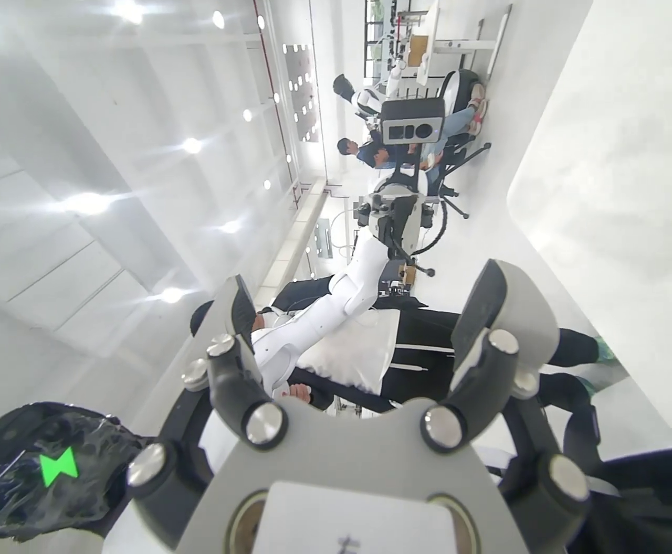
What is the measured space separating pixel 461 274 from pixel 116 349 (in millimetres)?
4288

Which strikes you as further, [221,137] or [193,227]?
[221,137]

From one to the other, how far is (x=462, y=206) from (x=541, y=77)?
126.3cm

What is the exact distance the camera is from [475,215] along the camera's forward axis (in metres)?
2.231

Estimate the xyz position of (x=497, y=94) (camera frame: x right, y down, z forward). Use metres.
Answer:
(1.213, -1.412, 2.010)

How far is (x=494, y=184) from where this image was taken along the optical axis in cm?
192.8

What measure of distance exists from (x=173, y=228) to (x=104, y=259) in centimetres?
81.2

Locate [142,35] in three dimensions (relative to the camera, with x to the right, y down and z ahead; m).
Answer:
(-2.584, -2.698, 2.804)

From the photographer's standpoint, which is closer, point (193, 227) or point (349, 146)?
point (349, 146)

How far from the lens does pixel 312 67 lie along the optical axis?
17.209 feet

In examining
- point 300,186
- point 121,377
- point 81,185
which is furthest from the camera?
point 300,186

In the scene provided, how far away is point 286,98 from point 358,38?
1962 mm

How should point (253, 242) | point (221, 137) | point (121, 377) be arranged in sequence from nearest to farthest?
point (121, 377)
point (221, 137)
point (253, 242)

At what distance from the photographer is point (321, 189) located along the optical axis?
6.319 m

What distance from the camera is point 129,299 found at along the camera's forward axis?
120.06 inches

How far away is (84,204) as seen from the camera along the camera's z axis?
100.22 inches

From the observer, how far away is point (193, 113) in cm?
346.7

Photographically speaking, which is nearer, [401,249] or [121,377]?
[401,249]

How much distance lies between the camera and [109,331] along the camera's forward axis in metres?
2.877

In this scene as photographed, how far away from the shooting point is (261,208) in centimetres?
500.5

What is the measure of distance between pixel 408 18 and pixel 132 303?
6.760 metres

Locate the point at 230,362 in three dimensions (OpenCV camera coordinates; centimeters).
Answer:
(-4.0, 3.3, 7.4)

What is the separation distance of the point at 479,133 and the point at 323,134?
15.178 ft
